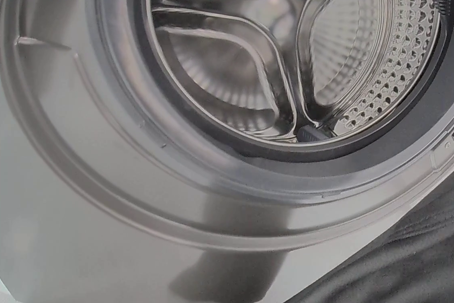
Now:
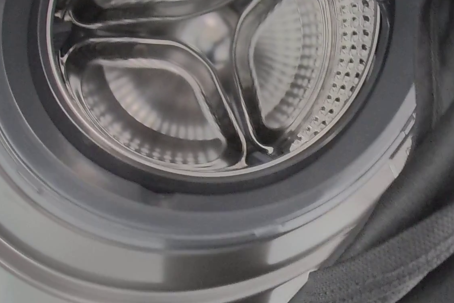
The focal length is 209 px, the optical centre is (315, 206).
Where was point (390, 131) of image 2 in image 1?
[437, 127]
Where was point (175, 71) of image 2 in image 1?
[240, 43]
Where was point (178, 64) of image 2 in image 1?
[243, 38]
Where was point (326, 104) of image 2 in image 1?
[374, 88]
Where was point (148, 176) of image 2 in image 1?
[233, 140]
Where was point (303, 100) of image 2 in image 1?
[352, 81]
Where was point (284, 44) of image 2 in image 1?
[337, 25]
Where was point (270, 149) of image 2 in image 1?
[317, 123]
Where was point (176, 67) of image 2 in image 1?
[241, 40]
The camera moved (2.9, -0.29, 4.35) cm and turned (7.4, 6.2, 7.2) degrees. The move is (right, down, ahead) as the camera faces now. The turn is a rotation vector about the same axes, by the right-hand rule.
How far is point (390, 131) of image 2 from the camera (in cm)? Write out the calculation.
Same point in image 1: (437, 127)
Lens distortion: too large to triangulate
Depth by eye ≈ 17.1 cm
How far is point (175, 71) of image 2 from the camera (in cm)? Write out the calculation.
Same point in image 1: (240, 43)
Lens distortion: too large to triangulate
Depth by eye ≈ 25.8 cm
